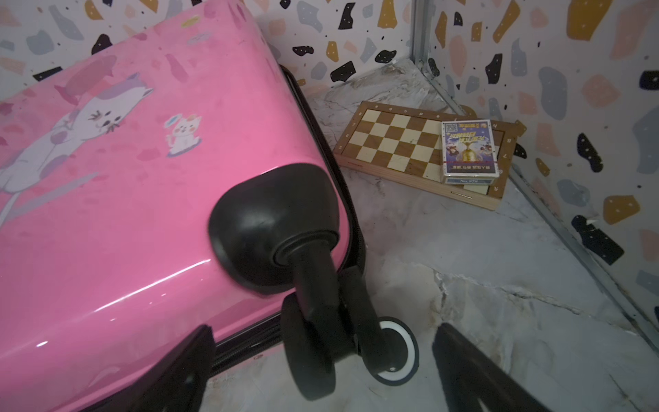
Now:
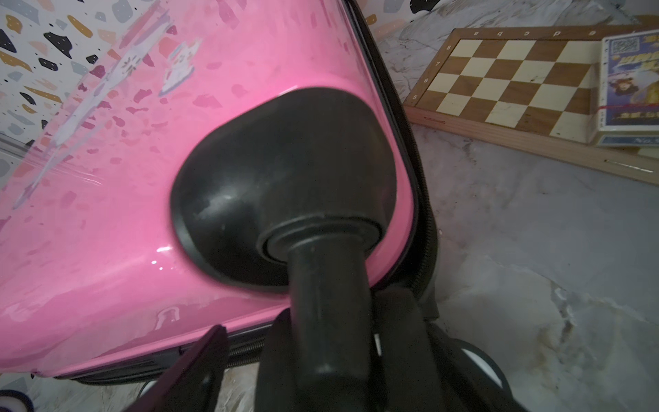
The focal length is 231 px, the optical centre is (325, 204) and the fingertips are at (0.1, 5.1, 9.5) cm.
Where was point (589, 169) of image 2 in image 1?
[445, 197]
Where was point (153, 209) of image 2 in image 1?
[194, 237]
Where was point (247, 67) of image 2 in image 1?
[250, 146]
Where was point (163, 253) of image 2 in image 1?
[205, 264]
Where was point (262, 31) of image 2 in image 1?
[255, 123]
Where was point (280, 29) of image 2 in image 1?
[270, 125]
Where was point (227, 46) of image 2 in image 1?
[228, 128]
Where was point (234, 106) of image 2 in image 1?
[246, 171]
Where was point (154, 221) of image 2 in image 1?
[196, 244]
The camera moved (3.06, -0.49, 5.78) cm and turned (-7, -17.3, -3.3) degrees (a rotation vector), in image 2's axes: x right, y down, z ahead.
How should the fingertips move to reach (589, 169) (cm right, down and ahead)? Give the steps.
In image 1: (445, 197)
Lens distortion: small
Corrected for the turn = (445, 197) rotated by (7, 17.3, 3.3) degrees = (557, 174)
Parallax in x = 557 - 589 = -32 px
Pixels from centre = 557 - 325 = 232 px
Depth = (focal length * move right - pixels from centre * move ahead) / parallax = (231 * 3.06 - 232 * 5.78) / (-32) = (706.86 - 1340.96) / (-32) = -634.1 / (-32) = 19.8 cm
Right of the camera ~ 22.7 cm
Down from the camera ~ -2.8 cm
From the fingertips = (right, down, depth) - fingertips = (22.7, -2.8, 19.8) - (0.1, 5.1, 9.5) = (22.6, -7.9, 10.3) cm
If I closed now, would that point be between the fingertips? no
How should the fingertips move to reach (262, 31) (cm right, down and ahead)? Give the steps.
In image 1: (255, 123)
Lens distortion: small
Corrected for the turn = (255, 123) rotated by (7, 17.3, 3.3) degrees = (331, 92)
Parallax in x = 331 - 262 = 69 px
Pixels from centre = 331 - 325 = 6 px
Depth = (focal length * move right - pixels from centre * move ahead) / parallax = (231 * 3.06 - 6 * 5.78) / 69 = (706.86 - 34.68) / 69 = 672.18 / 69 = 9.7 cm
Right of the camera ~ -2.7 cm
Down from the camera ~ -6.8 cm
From the fingertips = (right, down, depth) - fingertips = (-2.7, -6.8, 9.7) - (0.1, 5.1, 9.5) = (-2.8, -11.9, 0.2) cm
If I closed now, would that point be between the fingertips? no
